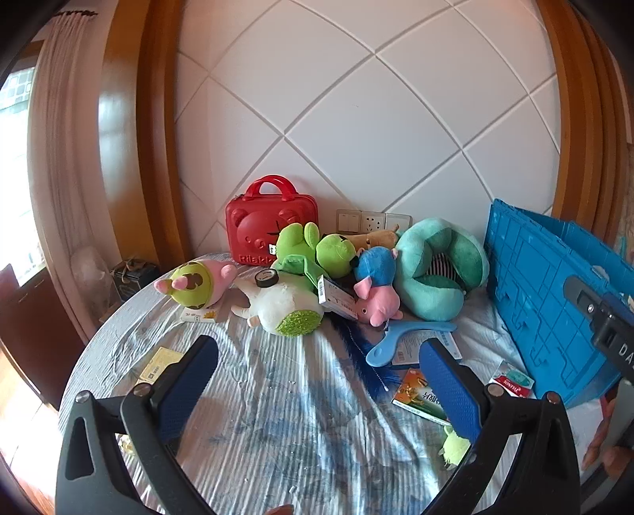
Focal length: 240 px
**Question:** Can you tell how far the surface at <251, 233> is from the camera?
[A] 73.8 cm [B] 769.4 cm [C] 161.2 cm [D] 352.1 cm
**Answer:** A

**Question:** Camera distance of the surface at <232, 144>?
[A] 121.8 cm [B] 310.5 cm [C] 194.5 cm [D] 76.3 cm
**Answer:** D

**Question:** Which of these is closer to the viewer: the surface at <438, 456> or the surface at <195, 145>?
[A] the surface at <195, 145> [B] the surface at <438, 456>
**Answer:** B

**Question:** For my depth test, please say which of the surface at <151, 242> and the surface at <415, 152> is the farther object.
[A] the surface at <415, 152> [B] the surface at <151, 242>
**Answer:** B

